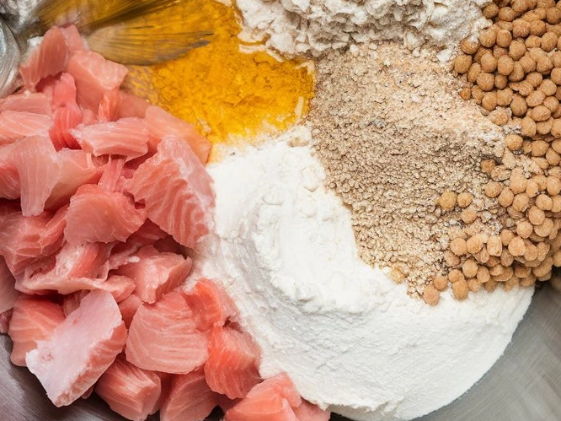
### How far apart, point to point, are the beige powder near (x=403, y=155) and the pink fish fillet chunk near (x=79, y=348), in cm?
12.7 centimetres

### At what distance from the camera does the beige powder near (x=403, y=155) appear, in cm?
41.2 centimetres

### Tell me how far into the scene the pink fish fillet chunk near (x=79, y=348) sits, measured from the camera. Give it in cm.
39.8 centimetres

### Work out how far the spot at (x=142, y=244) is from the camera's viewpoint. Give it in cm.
42.3 centimetres

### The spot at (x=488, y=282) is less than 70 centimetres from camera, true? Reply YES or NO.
YES

